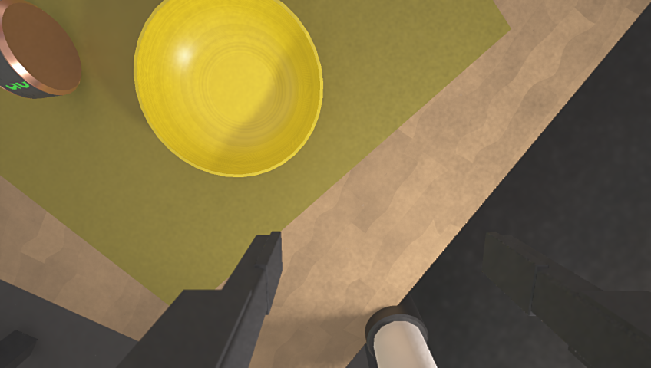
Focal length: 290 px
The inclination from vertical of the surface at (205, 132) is 49 degrees.
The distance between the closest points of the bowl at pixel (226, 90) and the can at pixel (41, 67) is 0.080 meters.
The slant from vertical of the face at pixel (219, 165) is 23 degrees.
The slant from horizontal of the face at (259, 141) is 37 degrees.
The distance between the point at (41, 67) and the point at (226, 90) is 0.164 meters.
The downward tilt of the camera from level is 74 degrees.
